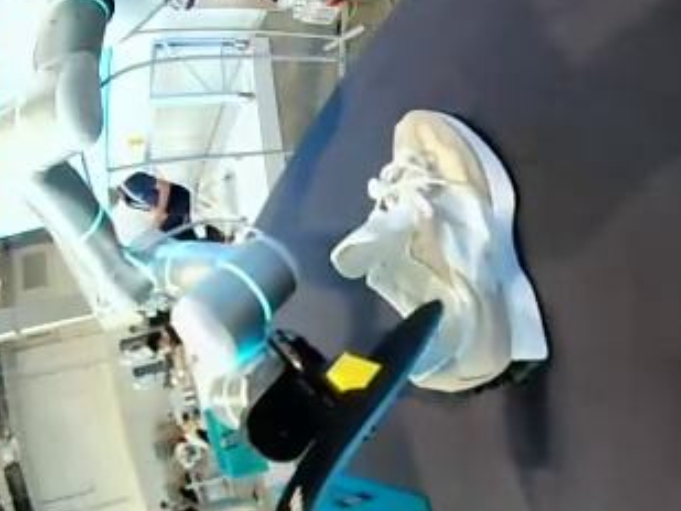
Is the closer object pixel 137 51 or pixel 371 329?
pixel 371 329

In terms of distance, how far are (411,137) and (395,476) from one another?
503mm

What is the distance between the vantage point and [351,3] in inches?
89.95

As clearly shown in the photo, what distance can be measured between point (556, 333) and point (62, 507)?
795.9 centimetres

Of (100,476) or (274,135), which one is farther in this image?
(100,476)

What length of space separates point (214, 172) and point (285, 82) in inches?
62.00

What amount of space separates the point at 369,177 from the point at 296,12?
2226 millimetres

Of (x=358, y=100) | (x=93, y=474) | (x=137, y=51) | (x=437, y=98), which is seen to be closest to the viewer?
(x=437, y=98)

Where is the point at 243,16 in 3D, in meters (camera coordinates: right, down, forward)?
(-0.835, -1.921, 3.328)

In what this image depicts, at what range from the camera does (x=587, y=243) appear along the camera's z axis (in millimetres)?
340

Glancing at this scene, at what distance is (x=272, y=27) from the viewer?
3.29m

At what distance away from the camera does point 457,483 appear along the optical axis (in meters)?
0.52

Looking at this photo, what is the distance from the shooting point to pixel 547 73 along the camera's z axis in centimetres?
36.4

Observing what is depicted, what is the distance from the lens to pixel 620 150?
1.004 feet

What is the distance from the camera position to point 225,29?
7.304ft

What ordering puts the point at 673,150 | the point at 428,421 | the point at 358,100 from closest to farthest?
the point at 673,150 < the point at 428,421 < the point at 358,100

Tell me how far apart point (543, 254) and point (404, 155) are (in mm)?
161

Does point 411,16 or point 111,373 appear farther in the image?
point 111,373

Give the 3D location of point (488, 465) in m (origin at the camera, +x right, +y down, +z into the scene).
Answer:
(0.161, 0.233, 0.462)

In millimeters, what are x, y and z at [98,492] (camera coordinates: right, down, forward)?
(-4007, 3385, 5932)

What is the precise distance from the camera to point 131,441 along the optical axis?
20.924ft

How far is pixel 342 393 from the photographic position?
36.2 cm

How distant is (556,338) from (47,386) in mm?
7714
